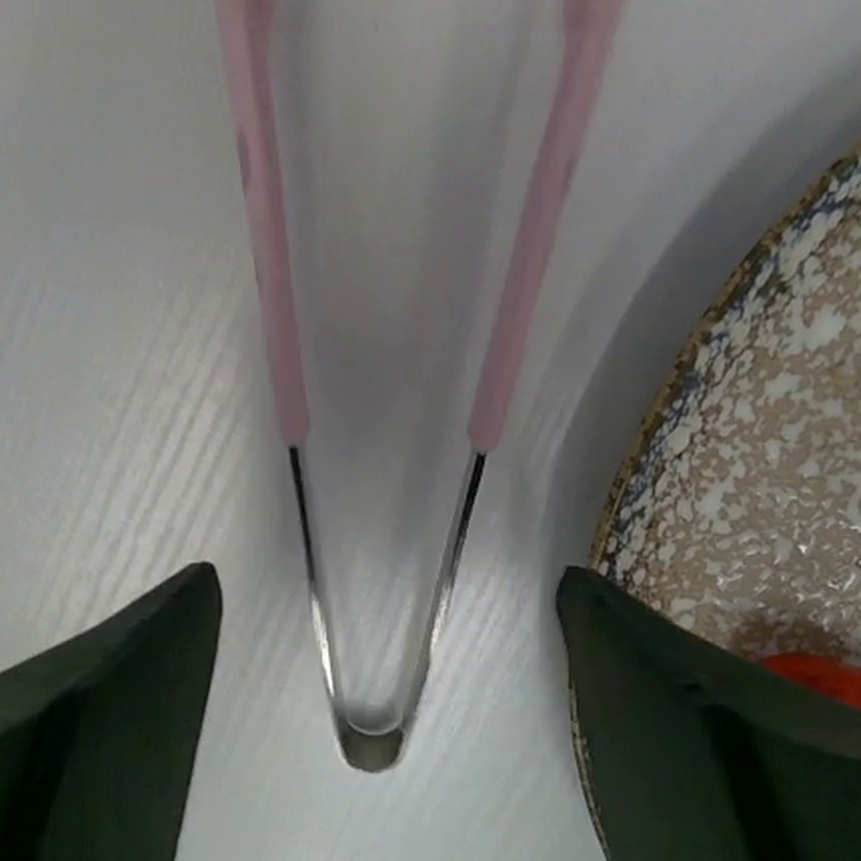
- How far to the side of the end effector does the plate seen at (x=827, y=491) lie, in cm? Roughly is fine.
- Right: 10 centimeters
- How far back from the lens is the plate, in cm? Roughly is fine.
- 18 centimeters
